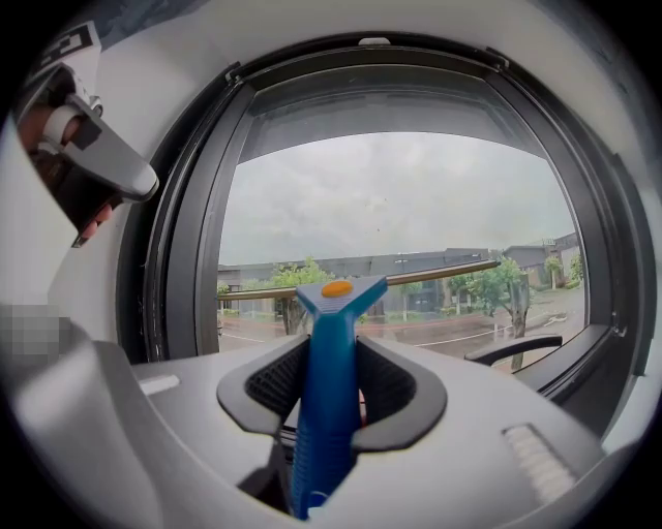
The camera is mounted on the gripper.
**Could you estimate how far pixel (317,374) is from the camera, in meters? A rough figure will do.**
Approximately 0.08 m

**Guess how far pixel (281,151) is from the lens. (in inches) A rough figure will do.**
Approximately 13 in

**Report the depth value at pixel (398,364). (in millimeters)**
Approximately 60 mm

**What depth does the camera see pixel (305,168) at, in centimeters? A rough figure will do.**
Approximately 33 cm

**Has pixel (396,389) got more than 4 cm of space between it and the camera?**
Yes

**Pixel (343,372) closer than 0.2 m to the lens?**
Yes

